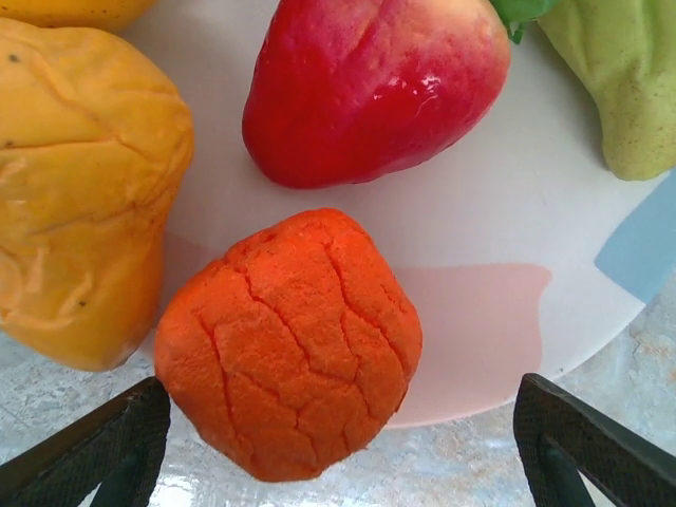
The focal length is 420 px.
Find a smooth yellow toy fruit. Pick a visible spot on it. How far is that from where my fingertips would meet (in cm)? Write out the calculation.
Where the fingertips would meet: pixel (342, 397), depth ~ 9.6 cm
Smooth yellow toy fruit: pixel (97, 142), depth ~ 7.9 cm
Ahead = object depth - fingertip depth = 7.9 - 9.6 = -1.7 cm
Right of the fingertips ~ -4.7 cm
Down from the fingertips ~ -5.5 cm
Straight-line distance = sqrt(ahead**2 + right**2 + down**2) = sqrt((-1.7)**2 + (-4.7)**2 + (-5.5)**2) = 7.4 cm
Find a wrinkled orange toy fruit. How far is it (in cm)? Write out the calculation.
Position in the image: (287, 345)
Opposite edges: (191, 420), (395, 280)
Span in pixels = sqrt((395 - 191)**2 + (420 - 280)**2) = 247 px
Physical span ~ 5.3 cm
Distance from the camera = focal length * physical span / span in pixels = 420 * 5.3 / 247 = 9.0 cm
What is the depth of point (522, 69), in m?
0.143
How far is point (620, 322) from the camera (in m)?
0.139
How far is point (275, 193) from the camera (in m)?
0.136
